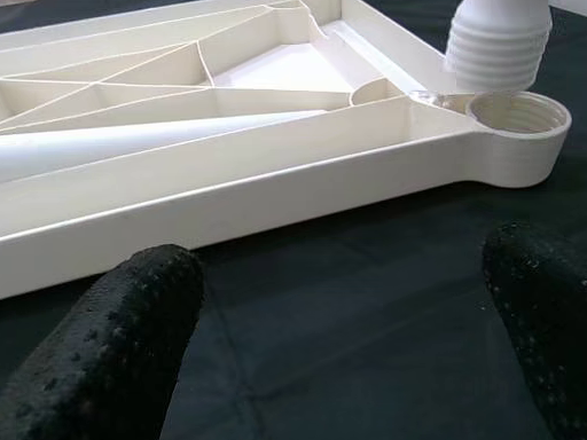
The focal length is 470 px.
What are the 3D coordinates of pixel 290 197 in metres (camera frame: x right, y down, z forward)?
(-0.001, -0.011, 0.231)

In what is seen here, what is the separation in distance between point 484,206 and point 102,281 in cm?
20.9

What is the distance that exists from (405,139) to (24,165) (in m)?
0.21

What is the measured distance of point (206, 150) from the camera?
24.7 centimetres

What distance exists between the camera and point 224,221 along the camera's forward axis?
0.23 m

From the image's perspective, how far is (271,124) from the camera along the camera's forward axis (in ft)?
0.83

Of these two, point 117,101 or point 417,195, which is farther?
point 117,101

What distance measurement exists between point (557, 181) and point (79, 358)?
0.26 meters

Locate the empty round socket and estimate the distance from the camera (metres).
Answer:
(518, 118), 0.263 metres

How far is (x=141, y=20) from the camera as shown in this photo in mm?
460

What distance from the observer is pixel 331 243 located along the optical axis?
0.23 meters

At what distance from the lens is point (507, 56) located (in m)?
0.24

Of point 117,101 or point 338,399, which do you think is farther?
point 117,101

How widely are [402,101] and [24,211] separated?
0.21 meters

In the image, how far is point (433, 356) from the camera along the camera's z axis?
17.6cm

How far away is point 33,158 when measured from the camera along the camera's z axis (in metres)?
0.24

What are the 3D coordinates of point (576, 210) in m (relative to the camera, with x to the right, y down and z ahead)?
(0.144, -0.005, 0.231)

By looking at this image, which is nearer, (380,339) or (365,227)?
(380,339)
